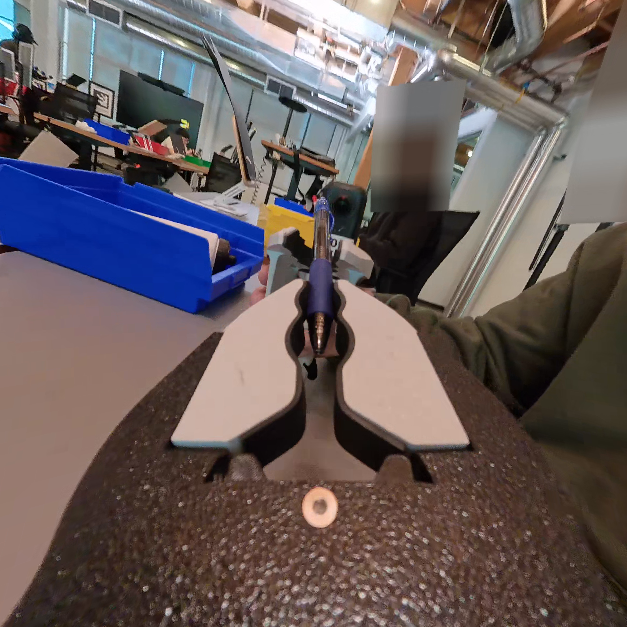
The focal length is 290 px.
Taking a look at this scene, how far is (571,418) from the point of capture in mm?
283

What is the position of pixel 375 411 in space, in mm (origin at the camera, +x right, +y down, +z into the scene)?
(15, 23, 69)

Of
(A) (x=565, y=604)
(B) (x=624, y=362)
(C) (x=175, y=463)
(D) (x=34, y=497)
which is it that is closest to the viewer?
(A) (x=565, y=604)

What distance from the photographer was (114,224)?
1.106 feet

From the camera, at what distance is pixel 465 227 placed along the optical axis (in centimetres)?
111.6

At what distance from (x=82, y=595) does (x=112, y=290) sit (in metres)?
0.398

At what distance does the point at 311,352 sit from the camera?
0.282m

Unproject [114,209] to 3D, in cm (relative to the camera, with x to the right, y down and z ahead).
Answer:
(-22.0, -11.6, 32.8)

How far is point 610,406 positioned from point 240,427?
358mm

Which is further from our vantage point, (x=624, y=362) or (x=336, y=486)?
(x=624, y=362)

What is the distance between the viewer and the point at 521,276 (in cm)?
321.2

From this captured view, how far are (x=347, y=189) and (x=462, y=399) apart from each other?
25.6 cm

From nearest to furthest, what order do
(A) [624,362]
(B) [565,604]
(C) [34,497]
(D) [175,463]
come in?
(B) [565,604]
(D) [175,463]
(C) [34,497]
(A) [624,362]

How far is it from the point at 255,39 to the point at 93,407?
20.597 feet

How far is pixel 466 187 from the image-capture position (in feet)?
12.001

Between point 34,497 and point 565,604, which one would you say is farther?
point 34,497

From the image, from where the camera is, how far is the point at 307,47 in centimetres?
456.0

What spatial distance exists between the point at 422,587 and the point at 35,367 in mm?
295

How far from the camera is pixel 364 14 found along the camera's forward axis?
2755mm

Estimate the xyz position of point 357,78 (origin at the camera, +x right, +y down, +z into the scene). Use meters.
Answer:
(0.721, -3.802, 4.601)

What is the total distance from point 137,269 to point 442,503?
39.8 centimetres

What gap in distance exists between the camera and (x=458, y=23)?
316.5cm

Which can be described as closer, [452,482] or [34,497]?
[452,482]
